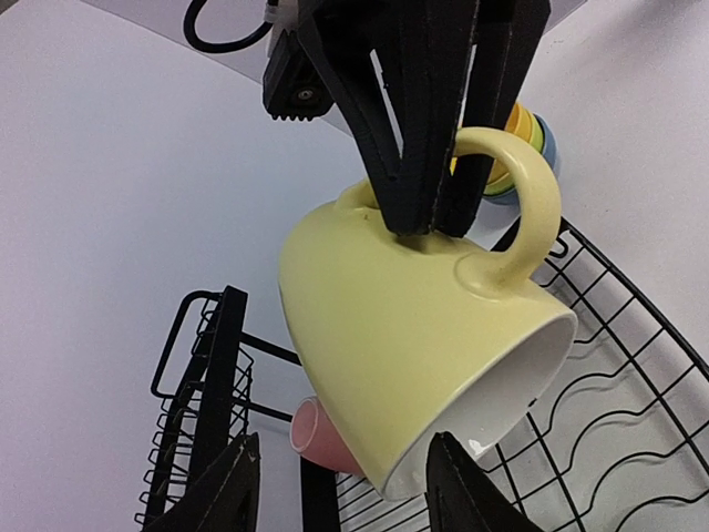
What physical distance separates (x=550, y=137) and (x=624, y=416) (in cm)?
28.1

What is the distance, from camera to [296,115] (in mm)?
190

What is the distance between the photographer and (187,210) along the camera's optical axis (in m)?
0.533

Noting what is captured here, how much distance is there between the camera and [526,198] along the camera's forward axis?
7.7 centimetres

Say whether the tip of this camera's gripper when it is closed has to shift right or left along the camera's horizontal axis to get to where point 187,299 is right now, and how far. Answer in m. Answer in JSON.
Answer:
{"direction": "left", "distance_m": 0.129}

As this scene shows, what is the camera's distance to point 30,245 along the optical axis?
38.4 centimetres

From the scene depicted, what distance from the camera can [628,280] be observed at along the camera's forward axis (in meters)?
0.214

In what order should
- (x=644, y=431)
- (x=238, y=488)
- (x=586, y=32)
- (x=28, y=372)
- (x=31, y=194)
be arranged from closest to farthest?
(x=238, y=488), (x=644, y=431), (x=28, y=372), (x=586, y=32), (x=31, y=194)

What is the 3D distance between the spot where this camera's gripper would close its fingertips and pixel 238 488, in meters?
0.031

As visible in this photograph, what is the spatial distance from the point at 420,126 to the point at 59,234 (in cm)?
52.1

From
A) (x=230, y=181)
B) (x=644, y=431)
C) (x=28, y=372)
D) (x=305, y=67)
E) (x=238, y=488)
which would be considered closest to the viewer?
(x=238, y=488)

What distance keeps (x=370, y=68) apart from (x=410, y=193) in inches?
1.79

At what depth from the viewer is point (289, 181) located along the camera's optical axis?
65.5 centimetres

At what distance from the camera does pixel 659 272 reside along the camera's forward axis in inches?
8.58

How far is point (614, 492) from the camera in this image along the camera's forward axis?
0.172 m

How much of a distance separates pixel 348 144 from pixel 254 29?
0.314 meters

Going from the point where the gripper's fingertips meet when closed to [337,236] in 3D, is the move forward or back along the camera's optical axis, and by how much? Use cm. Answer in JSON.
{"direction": "forward", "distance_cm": 3.0}

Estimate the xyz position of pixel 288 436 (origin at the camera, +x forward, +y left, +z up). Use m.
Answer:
(0.486, 0.077, -0.247)

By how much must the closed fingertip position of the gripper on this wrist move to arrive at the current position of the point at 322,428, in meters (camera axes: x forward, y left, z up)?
(0.227, 0.018, -0.101)

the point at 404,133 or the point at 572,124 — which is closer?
the point at 404,133

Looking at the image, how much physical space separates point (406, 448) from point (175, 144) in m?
0.610

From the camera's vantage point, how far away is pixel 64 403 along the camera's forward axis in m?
0.346

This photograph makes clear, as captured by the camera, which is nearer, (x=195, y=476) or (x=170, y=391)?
(x=195, y=476)

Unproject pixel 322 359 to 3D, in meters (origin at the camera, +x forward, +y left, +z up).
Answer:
(0.103, 0.006, -0.028)

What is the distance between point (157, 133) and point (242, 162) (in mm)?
155

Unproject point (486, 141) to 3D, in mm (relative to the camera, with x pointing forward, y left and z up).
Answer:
(84, -35, 29)
